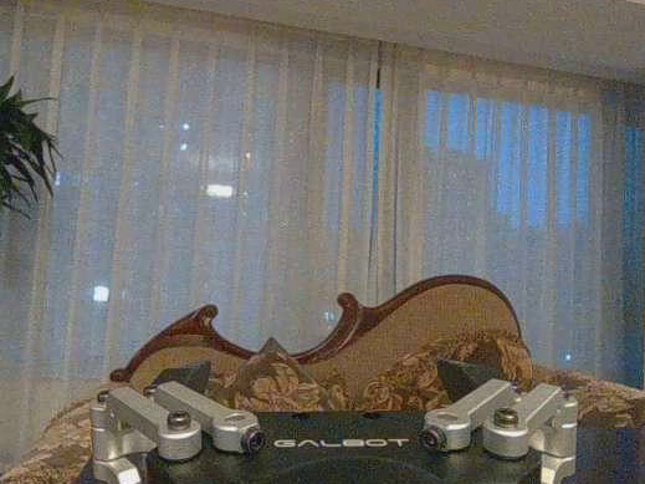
In this picture, how far from the camera is the point at (6, 436)?

approx. 2.22 m

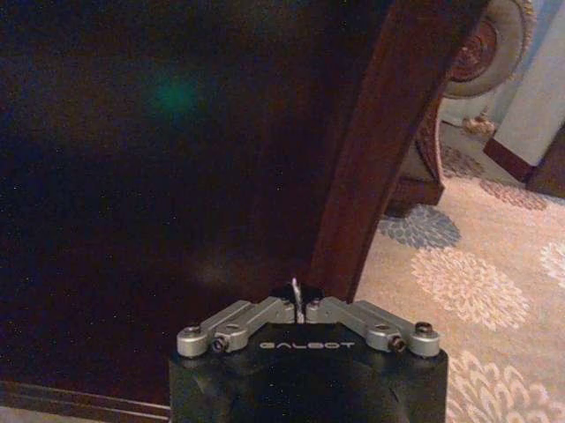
In this picture, how far from the camera is the table leg seen at (380, 151)?

approx. 0.35 m

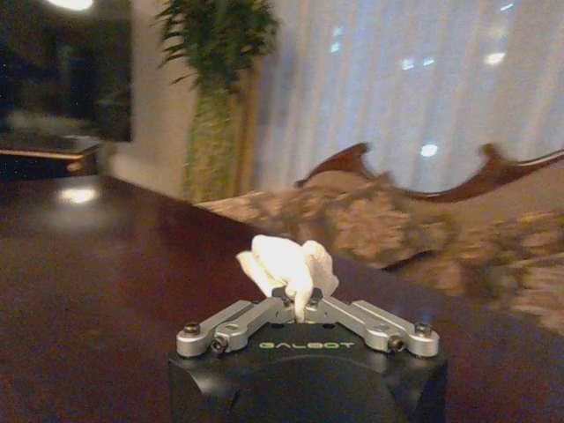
In this picture, how far from the camera is the point at (81, 21)?

approx. 2.08 m

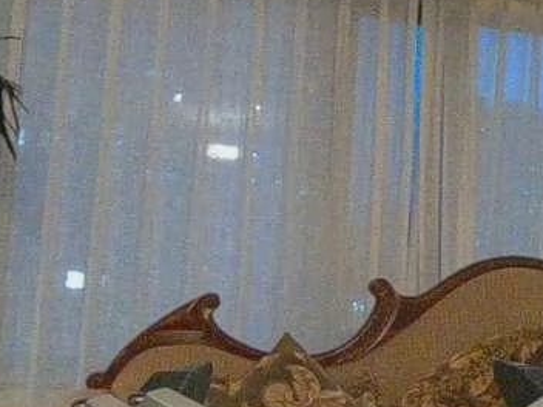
In this picture, how far from the camera is the point at (372, 42)?

approx. 2.74 m

